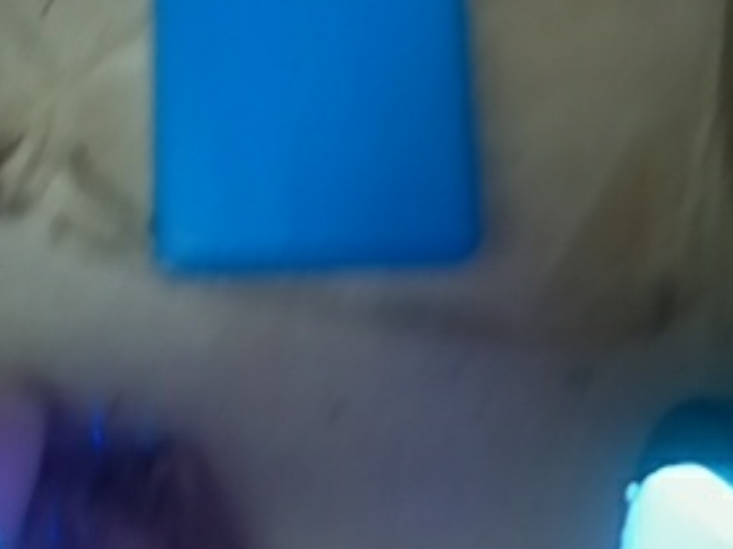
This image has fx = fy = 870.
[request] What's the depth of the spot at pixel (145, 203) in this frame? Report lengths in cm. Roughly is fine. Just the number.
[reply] 9
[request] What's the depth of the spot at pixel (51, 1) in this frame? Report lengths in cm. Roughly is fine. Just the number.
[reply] 9
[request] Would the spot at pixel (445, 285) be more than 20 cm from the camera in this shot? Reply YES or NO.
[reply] NO
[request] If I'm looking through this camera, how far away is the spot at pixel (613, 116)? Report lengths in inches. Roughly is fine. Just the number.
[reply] 4
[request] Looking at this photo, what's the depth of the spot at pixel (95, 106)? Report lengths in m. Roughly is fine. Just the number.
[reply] 0.09
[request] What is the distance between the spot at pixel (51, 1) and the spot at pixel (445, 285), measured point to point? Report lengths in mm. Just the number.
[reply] 54
